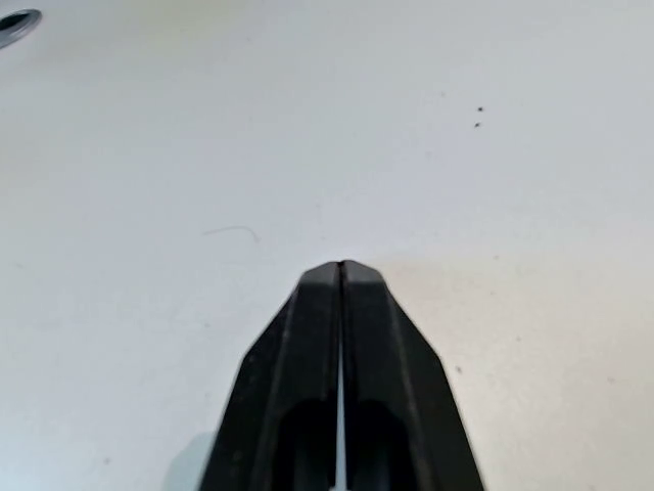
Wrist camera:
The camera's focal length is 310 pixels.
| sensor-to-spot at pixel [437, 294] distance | 10.2 centimeters |
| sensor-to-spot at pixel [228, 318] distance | 10.5 centimeters |
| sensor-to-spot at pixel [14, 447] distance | 9.2 centimeters |
